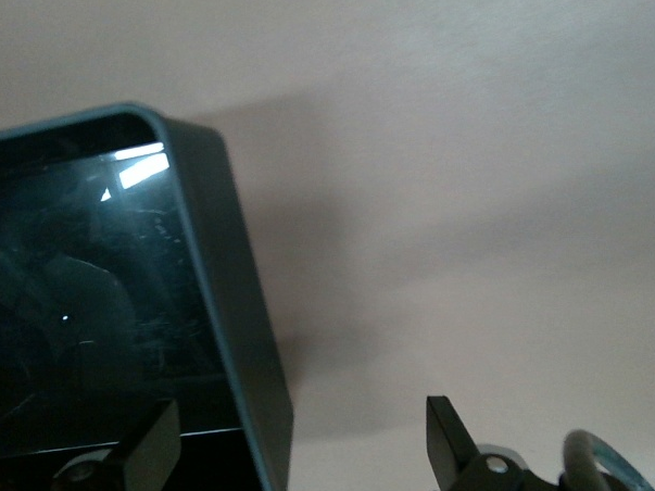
Given the surface at (540,118) and the surface at (118,325), the farther one from the lens is the surface at (118,325).
Given the surface at (430,293) and the surface at (496,59), the farther one from the lens is the surface at (430,293).
The surface at (546,318) appears at a camera distance of 28.1 cm.
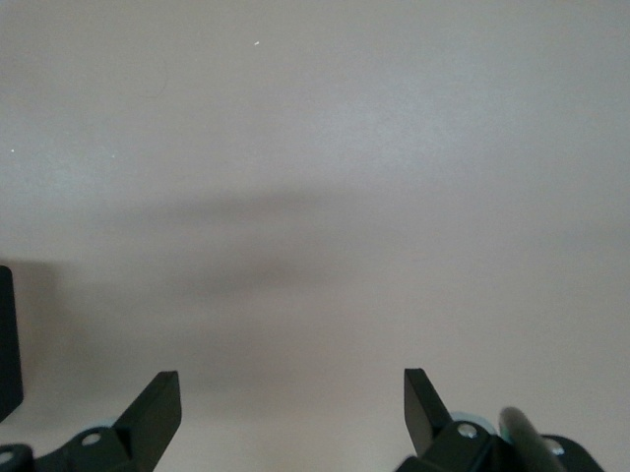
Given the surface at (502,25) and the surface at (421,395), the farther one from the lens is the surface at (502,25).
Given the surface at (496,232) and the surface at (105,399), the farther one from the lens is the surface at (105,399).
The surface at (178,218) appears at a camera distance of 52.6 cm.
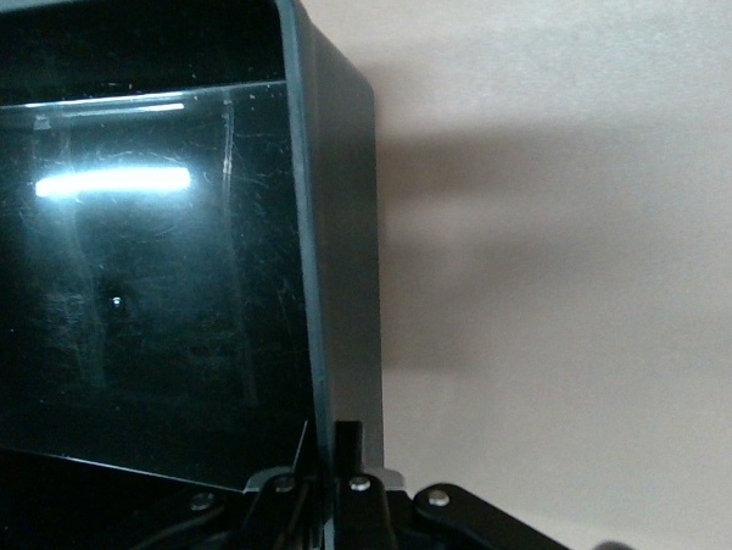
Given the surface at (411,161) and the surface at (557,501), the farther one from the lens is the surface at (557,501).
Given the surface at (261,37) and the surface at (211,103), the farther one from the lens is the surface at (211,103).
The surface at (132,111) appears at a camera distance of 22.2 cm.
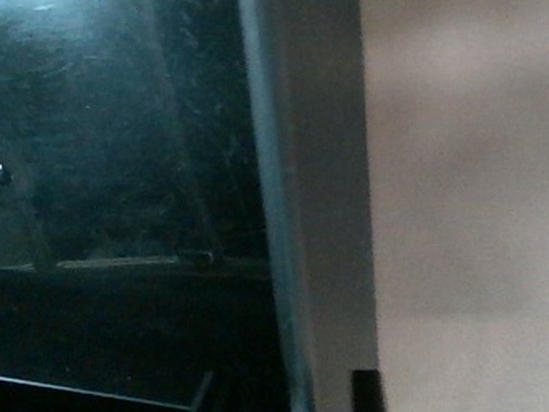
Given the surface at (55,291) and the surface at (158,98), the farther one from the lens is the surface at (55,291).
The surface at (214,128) appears at a camera distance of 21.4 cm.
